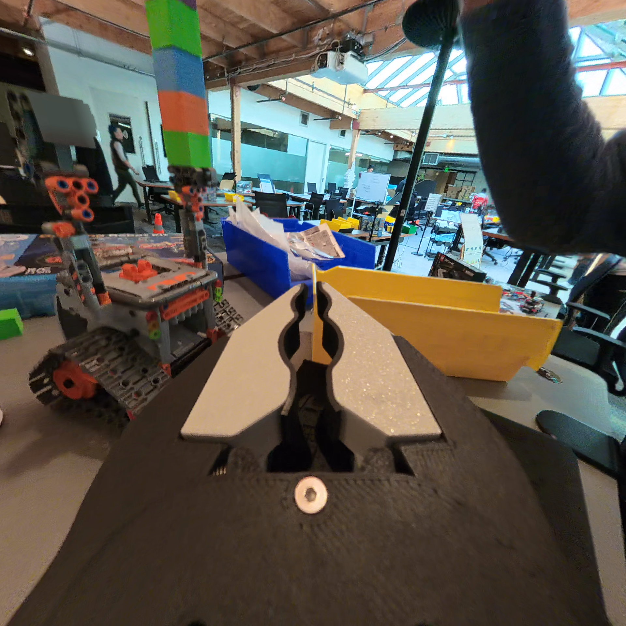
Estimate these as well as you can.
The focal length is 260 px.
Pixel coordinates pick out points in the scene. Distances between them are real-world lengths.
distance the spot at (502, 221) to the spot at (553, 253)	7.4 cm
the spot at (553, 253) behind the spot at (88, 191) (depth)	16.2 cm
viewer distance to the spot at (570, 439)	26.6 cm
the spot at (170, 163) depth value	22.5 cm
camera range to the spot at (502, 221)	32.2 cm
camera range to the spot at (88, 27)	468.9 cm
